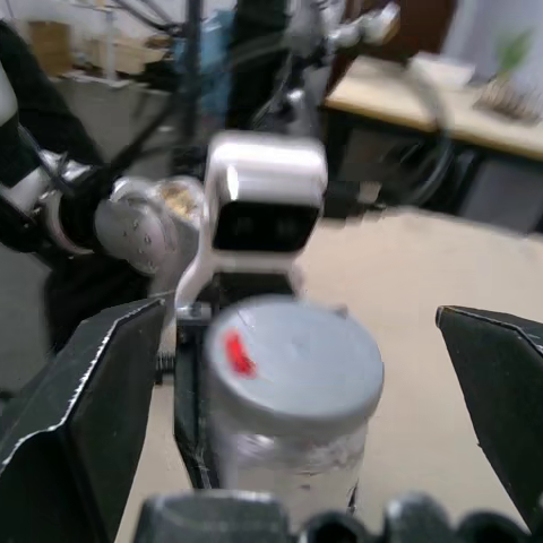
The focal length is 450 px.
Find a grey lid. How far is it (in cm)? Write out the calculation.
Position in the image: (315, 384)
Opposite edges: (209, 362), (383, 371)
Apparent size = √((383 - 209)² + (371 - 362)²) = 174 px
Physical size ≈ 4.6 cm
Distance from the camera = focal length × physical size / apparent size = 450 × 4.6 / 174 = 11.9 cm
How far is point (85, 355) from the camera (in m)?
0.069
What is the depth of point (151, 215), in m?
0.291
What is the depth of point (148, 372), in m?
0.092
